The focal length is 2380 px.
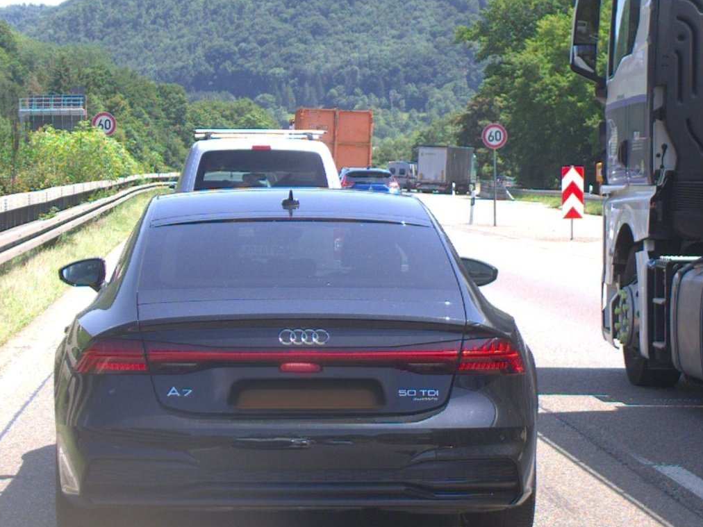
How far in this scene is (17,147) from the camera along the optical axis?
176ft

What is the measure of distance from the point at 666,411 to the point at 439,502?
6684 mm

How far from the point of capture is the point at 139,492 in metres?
8.21

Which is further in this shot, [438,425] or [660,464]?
[660,464]

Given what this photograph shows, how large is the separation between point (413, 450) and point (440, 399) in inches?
9.1

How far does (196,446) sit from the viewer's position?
8213mm

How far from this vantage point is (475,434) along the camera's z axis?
8.43 m

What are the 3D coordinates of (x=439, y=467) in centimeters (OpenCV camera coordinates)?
(30, 70, 829)

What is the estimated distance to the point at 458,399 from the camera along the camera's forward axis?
8.40 m

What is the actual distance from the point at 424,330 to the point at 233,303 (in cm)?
67

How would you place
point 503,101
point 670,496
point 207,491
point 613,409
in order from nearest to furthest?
point 207,491, point 670,496, point 613,409, point 503,101

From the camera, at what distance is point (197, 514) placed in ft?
27.2

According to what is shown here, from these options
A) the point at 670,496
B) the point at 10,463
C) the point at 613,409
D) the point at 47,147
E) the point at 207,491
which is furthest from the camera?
the point at 47,147

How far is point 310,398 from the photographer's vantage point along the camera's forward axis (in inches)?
327

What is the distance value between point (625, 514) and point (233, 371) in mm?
2670

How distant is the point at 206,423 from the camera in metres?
8.34

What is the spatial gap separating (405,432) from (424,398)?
14cm

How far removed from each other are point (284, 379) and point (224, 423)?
0.27 m

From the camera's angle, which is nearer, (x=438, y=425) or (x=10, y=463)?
(x=438, y=425)

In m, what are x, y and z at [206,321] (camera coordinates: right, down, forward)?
(-0.50, 0.20, 8.25)

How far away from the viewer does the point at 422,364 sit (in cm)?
829

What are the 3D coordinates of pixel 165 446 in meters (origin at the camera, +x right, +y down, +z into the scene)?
(-0.65, 0.64, 8.35)

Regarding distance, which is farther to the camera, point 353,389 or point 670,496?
point 670,496
